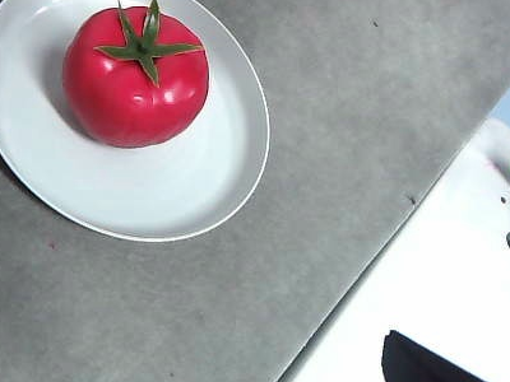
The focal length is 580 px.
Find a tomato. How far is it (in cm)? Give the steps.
Location: (135, 77)
Endpoints: (103, 10), (168, 139)
Apparent size = sqrt((168 - 103)^2 + (139 - 10)^2) = 144 px
Real size ≈ 7.7 cm
Depth = focal length * real size / apparent size = 580 * 7.7 / 144 = 31.0 cm
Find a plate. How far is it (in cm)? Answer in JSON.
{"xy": [33, 145], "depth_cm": 32.6}
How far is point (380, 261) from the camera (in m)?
0.41
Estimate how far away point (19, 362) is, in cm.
29.1
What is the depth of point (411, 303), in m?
0.41
